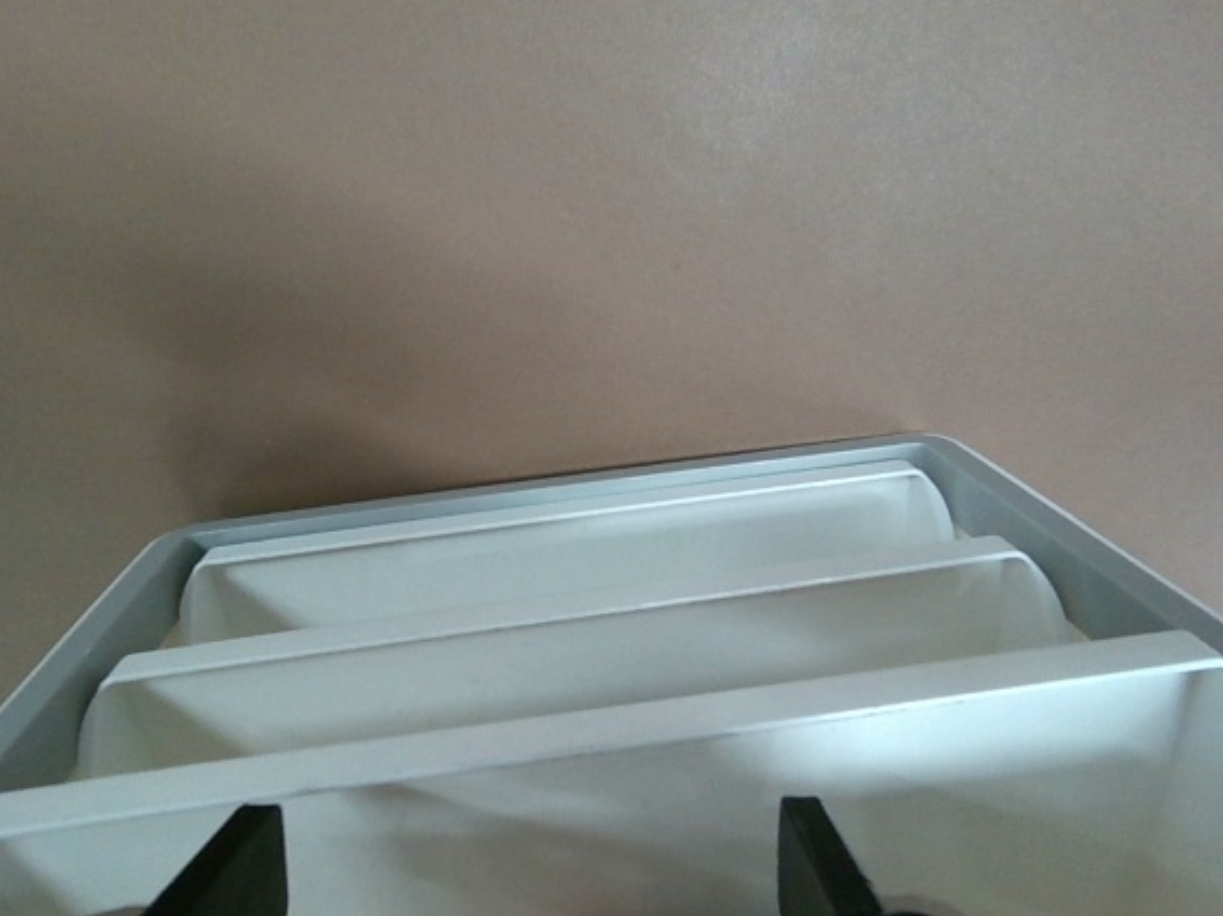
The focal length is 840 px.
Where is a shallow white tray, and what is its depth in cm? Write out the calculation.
Location: (718, 526)
Edges: (181, 600), (941, 497)
Size in the image = sqrt((941 - 181)^2 + (600 - 497)^2) = 767 px
Real size ≈ 25.7 cm
Distance from the camera = focal length * real size / size in the image = 840 * 25.7 / 767 = 28.1 cm
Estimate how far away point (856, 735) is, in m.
0.160
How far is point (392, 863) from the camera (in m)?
0.166
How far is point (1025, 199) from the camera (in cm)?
27.4
